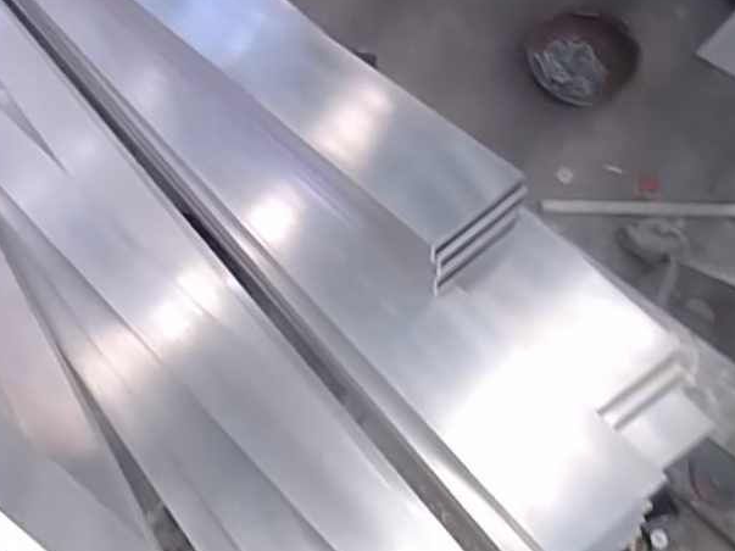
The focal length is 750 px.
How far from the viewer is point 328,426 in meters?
0.61

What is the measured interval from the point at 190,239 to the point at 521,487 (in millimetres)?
384

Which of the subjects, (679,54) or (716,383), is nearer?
(716,383)

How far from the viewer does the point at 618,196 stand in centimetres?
135.5

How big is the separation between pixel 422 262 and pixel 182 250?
0.25 m

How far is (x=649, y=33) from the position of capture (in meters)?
1.45

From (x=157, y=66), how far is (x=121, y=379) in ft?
1.08

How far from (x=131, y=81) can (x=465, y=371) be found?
18.89 inches

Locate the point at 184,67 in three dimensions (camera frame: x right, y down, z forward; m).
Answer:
(-0.188, -0.213, 0.753)

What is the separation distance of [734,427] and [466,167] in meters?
0.38

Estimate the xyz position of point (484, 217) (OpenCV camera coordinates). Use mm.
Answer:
(89, -45, 607)

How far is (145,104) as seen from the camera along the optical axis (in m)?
0.79

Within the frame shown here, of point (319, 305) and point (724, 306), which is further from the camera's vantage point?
point (724, 306)

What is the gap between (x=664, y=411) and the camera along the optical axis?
2.042ft

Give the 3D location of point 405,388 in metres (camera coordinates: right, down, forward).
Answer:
(0.028, 0.091, 0.618)

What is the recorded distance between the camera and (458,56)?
1406 mm

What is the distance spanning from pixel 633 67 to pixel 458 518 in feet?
3.37

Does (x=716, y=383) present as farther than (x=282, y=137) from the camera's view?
Yes

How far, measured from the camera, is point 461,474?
57.7 cm

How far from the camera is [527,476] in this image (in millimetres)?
570

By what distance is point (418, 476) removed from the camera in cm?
60.4

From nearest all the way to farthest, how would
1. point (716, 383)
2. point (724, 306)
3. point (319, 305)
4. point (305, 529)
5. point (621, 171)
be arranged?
point (305, 529), point (319, 305), point (716, 383), point (724, 306), point (621, 171)

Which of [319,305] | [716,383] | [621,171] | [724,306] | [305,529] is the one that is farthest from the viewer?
[621,171]
